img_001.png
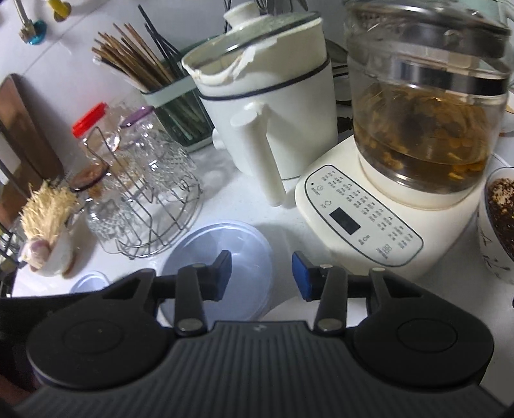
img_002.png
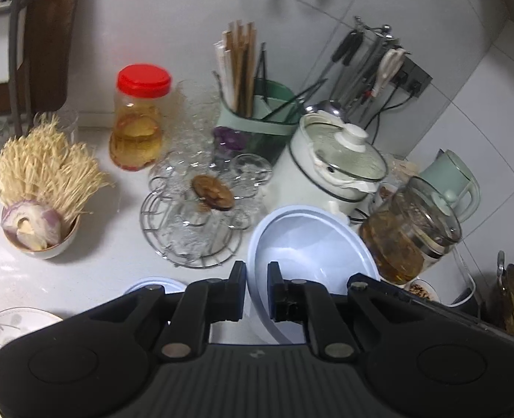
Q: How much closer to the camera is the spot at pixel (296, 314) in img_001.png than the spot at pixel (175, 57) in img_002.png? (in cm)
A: 26 centimeters
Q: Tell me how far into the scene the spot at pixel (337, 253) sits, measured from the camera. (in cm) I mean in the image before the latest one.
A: 20 centimeters
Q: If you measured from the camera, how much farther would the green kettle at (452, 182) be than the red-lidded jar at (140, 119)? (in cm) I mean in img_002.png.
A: 23 centimeters
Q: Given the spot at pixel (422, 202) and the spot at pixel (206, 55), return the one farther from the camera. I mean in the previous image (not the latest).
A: the spot at pixel (206, 55)
